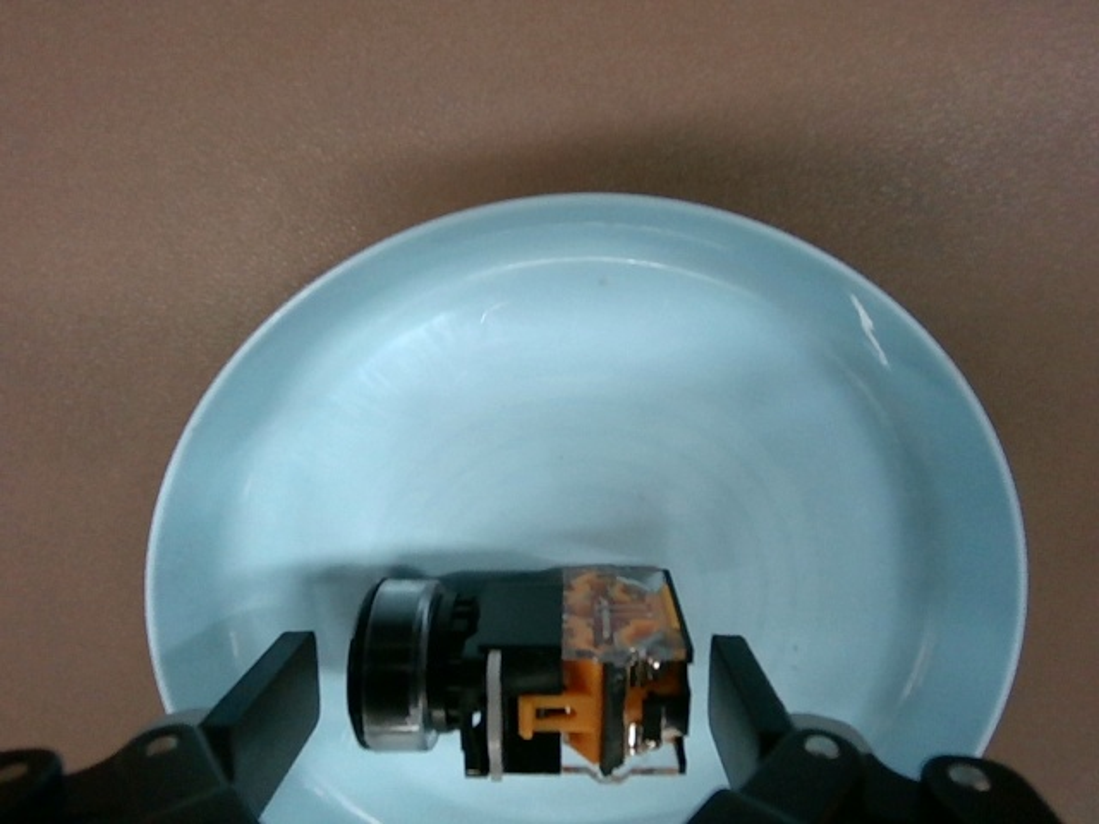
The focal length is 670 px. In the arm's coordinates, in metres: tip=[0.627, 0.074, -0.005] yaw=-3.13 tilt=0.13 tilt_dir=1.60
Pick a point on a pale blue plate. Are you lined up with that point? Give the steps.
Pale blue plate: at (584, 344)
Spot straight below the gripper: (513, 670)
Error right in the picture ≈ 0.018 m
Error up in the picture ≈ 0.081 m
Picture right, in the arm's axes = (cos(yaw), sin(yaw)) = (cos(-3.13), sin(-3.13)) = (-1.000, -0.012)
Picture up, in the arm's axes = (-sin(yaw), cos(yaw)) = (0.012, -1.000)
Move = error right × picture right + error up × picture up = 0.018 × (-1.000, -0.012) + 0.081 × (0.012, -1.000) = (-0.017, -0.081) m
Goal = tip + move = (0.627, 0.074) + (-0.017, -0.081) = (0.610, -0.007) m
Distance to move = √((-0.017)² + (-0.081)²) = 0.083 m
Lined up (within 0.02 m)? 0.083 ≥ 0.02, so no
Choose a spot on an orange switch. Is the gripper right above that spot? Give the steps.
Orange switch: at (550, 678)
Spot straight below the gripper: (513, 670)
Error right in the picture ≈ 0.010 m
Error up in the picture ≈ 0.021 m
Picture right, in the arm's axes = (cos(yaw), sin(yaw)) = (cos(-3.13), sin(-3.13)) = (-1.000, -0.012)
Picture up, in the arm's axes = (-sin(yaw), cos(yaw)) = (0.012, -1.000)
Move = error right × picture right + error up × picture up = 0.010 × (-1.000, -0.012) + 0.021 × (0.012, -1.000) = (-0.010, -0.021) m
Goal = tip + move = (0.627, 0.074) + (-0.010, -0.021) = (0.617, 0.053) m
Distance to move = √((-0.010)² + (-0.021)²) = 0.023 m
Lined up (within 0.02 m)? 0.023 ≥ 0.02, so no
